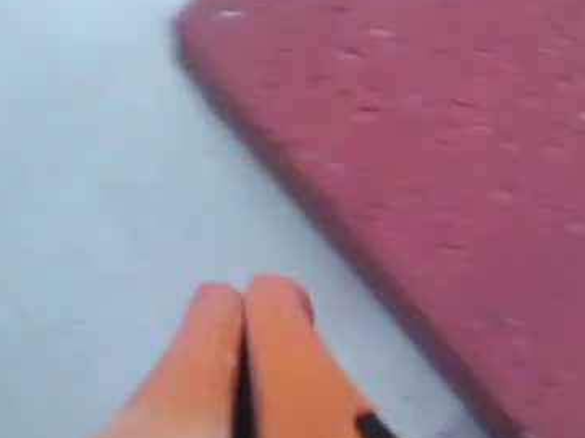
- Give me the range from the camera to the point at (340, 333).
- Approx. 217 millimeters
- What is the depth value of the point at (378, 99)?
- Approx. 169 millimeters
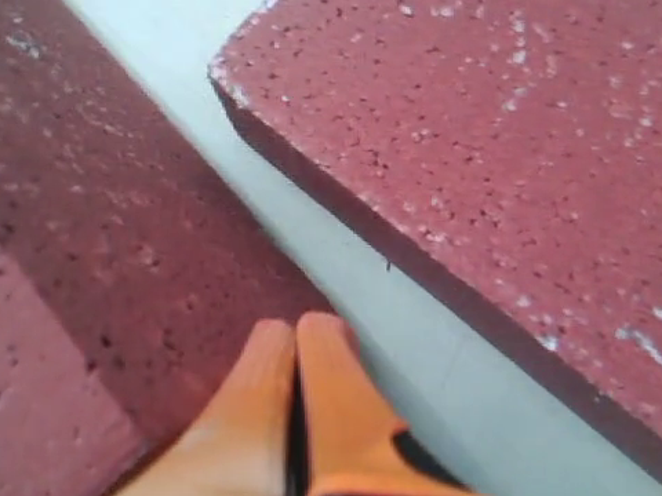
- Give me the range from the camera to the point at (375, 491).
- Approx. 71 millimeters
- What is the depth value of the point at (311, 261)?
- Approx. 225 millimeters
